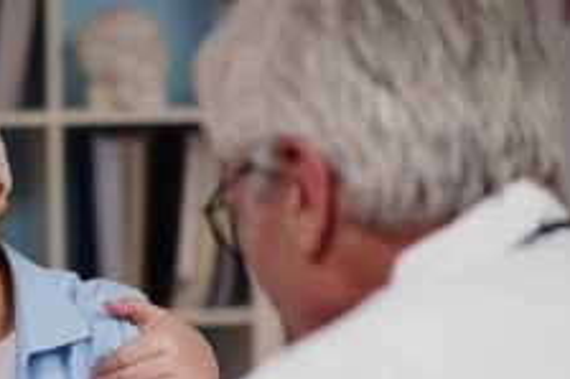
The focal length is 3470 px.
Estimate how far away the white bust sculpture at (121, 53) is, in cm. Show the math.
Opposite edges: (121, 8), (121, 110)
Actual size ≈ 10.9 cm
Size in pixels = 110 − 8 = 102 px
Distance from the camera = focal length × actual size / size in pixels = 3470 × 10.9 / 102 = 370.8 cm
